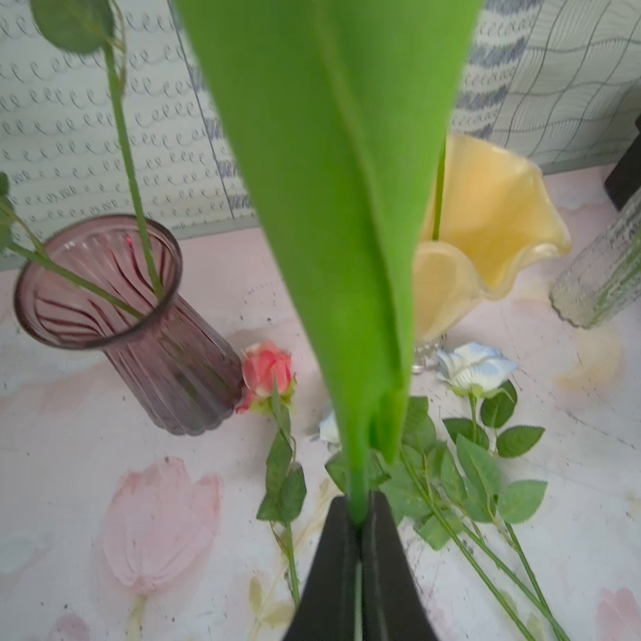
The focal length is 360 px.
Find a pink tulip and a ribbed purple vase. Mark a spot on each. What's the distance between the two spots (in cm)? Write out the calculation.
Pink tulip: at (162, 519), depth ≈ 35.2 cm
Ribbed purple vase: at (179, 366), depth ≈ 29.3 cm
Offset in the image plane ≈ 15.6 cm
Depth offset = 35.2 − 29.3 = 5.9 cm
Distance = √(offset in the image plane² + depth offset²) = √(15.6² + 5.9²) = 16.7 cm
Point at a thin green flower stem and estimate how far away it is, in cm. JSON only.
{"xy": [411, 470], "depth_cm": 36.6}
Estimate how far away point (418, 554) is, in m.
0.354
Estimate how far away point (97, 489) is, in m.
0.360
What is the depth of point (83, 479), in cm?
36.3
